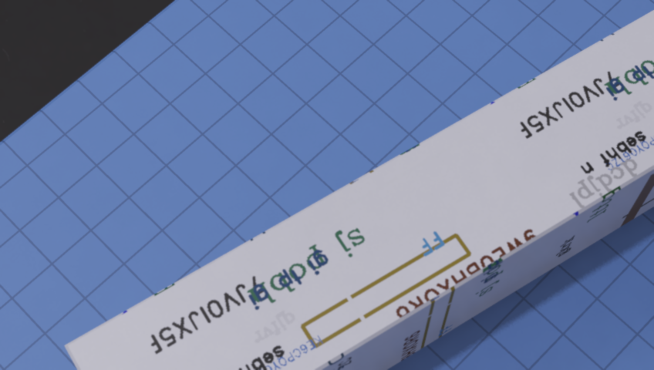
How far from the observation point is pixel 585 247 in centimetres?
36.3

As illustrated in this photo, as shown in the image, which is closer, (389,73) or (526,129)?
(526,129)

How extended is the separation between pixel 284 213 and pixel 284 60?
5.4cm

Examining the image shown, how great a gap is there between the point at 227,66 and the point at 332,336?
118 millimetres

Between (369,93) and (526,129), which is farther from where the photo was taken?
(369,93)

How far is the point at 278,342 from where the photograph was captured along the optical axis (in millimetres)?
307

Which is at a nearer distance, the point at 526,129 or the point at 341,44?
the point at 526,129

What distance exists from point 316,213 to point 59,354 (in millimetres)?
92

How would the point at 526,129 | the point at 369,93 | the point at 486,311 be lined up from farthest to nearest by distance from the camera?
the point at 369,93 > the point at 486,311 > the point at 526,129

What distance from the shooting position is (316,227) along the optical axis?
32.0 cm

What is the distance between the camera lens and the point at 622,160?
1.073ft

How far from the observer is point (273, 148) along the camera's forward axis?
379 mm

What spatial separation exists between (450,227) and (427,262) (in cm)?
1.2

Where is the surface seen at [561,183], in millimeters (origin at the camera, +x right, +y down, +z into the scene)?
(63, 0, 324)

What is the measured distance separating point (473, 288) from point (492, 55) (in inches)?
3.85

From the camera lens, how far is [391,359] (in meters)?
0.34

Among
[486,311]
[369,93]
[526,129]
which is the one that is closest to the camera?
[526,129]

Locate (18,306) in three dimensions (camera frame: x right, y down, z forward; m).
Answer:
(-0.092, 0.036, 0.359)

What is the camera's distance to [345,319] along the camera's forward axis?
0.31 m

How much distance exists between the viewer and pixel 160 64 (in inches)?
15.41

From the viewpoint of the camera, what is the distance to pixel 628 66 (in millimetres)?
339

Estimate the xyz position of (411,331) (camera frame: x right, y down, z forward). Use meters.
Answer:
(0.023, 0.040, 0.326)

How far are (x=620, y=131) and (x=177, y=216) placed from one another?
13.5 centimetres
